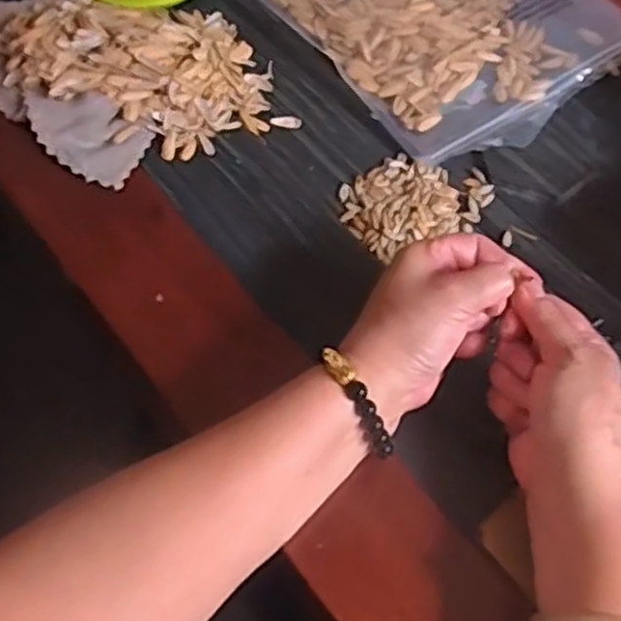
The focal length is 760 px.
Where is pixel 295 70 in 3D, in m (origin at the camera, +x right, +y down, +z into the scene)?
(-0.012, -0.190, 0.592)

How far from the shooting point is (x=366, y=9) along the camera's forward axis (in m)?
0.603

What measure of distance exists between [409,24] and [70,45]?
0.261 metres

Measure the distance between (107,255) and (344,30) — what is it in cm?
27.9

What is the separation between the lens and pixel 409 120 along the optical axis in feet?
1.842

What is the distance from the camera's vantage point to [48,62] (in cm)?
52.5

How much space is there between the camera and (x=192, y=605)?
13.31 inches

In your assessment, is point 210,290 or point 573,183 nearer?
point 210,290

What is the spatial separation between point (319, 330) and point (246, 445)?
13.3 cm

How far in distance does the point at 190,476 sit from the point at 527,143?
14.04 inches

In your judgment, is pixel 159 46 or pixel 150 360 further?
pixel 159 46

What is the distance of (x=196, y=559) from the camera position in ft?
1.074

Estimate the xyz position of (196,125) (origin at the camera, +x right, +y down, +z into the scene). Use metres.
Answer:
(-0.081, -0.133, 0.538)

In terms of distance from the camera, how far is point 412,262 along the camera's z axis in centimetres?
39.9

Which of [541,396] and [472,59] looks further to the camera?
[472,59]

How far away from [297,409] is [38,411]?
3.087 feet

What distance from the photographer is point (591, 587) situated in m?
0.332

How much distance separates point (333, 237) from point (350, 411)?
0.166 metres

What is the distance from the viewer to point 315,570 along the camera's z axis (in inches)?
15.11

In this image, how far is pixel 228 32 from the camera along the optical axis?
60.6cm

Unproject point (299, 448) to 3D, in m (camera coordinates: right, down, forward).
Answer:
(-0.005, 0.064, 0.360)

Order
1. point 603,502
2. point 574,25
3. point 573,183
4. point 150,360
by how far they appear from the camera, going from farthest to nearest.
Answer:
point 574,25
point 573,183
point 150,360
point 603,502

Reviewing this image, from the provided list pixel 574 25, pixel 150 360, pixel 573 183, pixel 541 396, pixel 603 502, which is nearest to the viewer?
pixel 603 502
